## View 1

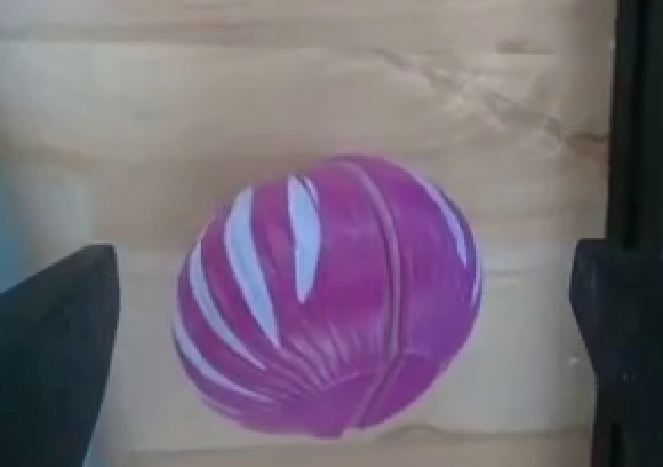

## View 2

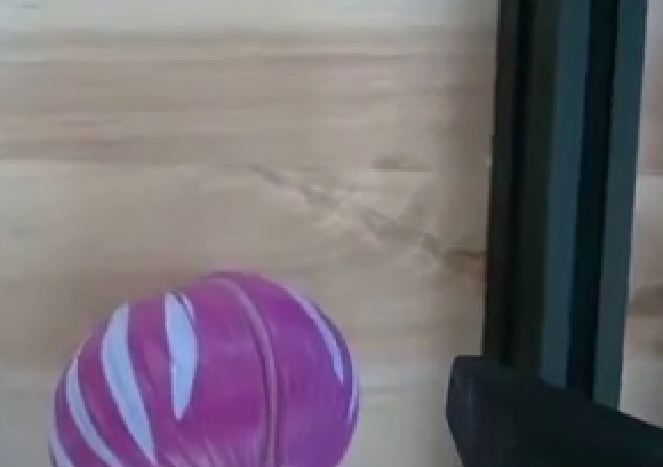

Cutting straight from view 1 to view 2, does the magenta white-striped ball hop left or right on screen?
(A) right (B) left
B
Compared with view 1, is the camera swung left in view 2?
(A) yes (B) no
B
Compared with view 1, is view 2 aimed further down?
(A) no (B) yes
A
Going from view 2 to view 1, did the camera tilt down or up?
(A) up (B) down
B
